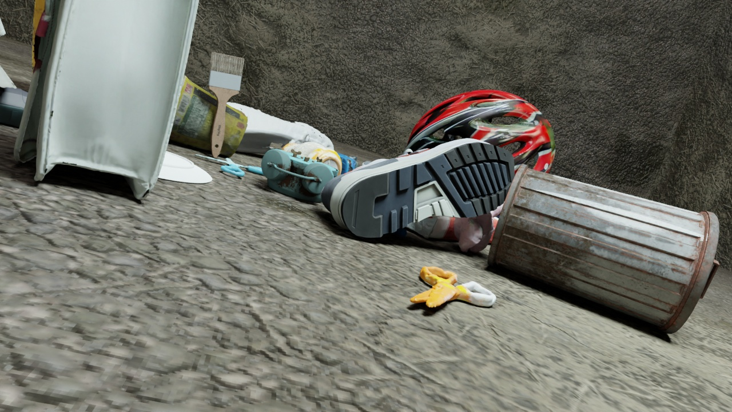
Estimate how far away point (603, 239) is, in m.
0.50
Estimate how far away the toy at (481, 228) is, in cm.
66.0
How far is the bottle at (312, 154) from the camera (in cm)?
77.7
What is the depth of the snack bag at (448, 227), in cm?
74.2
